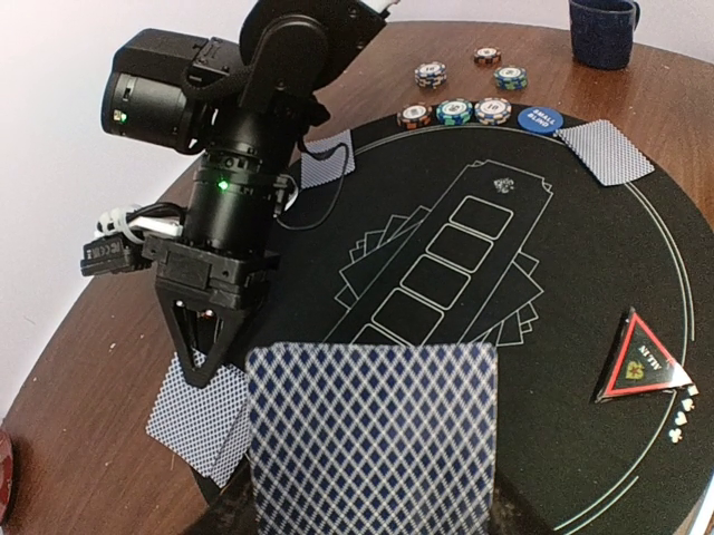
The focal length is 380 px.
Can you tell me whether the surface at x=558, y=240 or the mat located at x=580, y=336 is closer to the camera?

mat located at x=580, y=336

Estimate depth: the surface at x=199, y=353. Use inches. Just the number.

9.3

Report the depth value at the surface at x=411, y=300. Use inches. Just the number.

10.9

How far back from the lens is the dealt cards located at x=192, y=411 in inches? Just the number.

9.8

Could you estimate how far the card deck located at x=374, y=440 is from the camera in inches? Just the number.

2.8

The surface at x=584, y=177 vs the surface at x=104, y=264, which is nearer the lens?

surface at x=104, y=264

